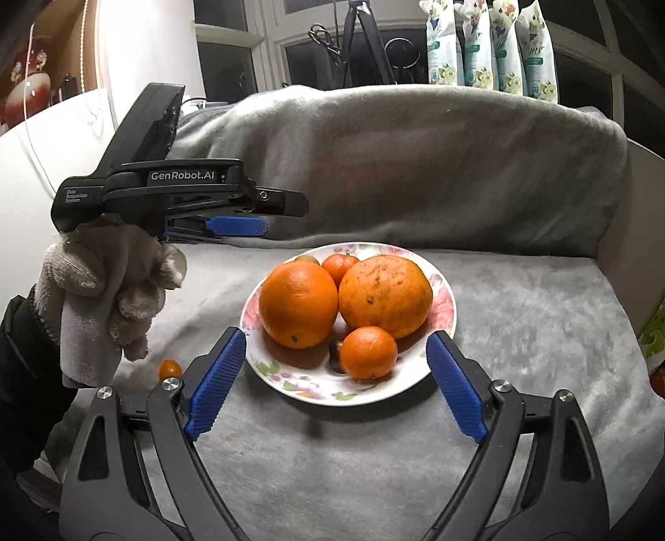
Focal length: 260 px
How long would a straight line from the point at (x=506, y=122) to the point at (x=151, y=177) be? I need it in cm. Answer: 30.3 cm
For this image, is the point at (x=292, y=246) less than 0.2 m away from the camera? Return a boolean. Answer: false
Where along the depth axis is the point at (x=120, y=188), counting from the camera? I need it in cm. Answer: 8.9 cm
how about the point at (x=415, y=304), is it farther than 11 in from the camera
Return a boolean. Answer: false
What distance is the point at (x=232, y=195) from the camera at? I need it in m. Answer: 0.120 m
